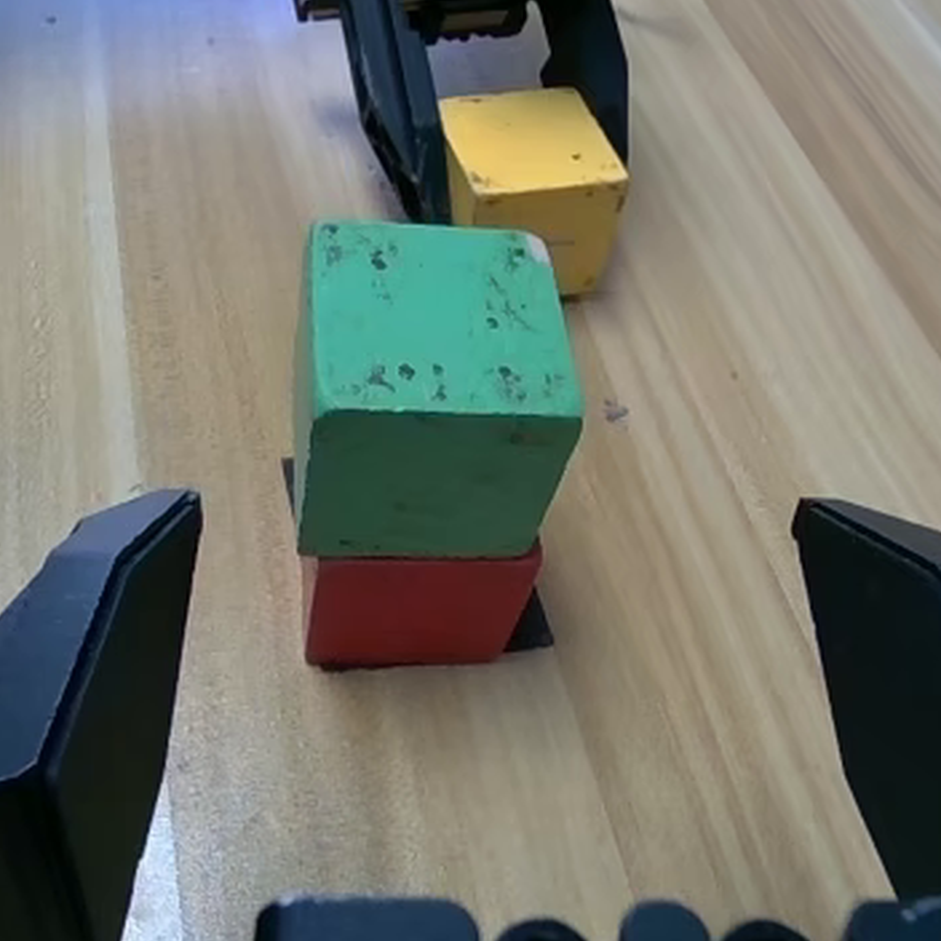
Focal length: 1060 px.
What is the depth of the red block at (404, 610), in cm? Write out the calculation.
Real size ≈ 4.1 cm
Edges: (308, 617), (527, 602)
Apparent size = √((527 - 308)² + (617 - 602)²) = 220 px
Distance from the camera = focal length · real size / apparent size = 1060 · 4.1 / 220 = 19.8 cm
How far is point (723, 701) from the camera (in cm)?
22.1
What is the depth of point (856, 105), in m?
0.368
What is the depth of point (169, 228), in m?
0.280
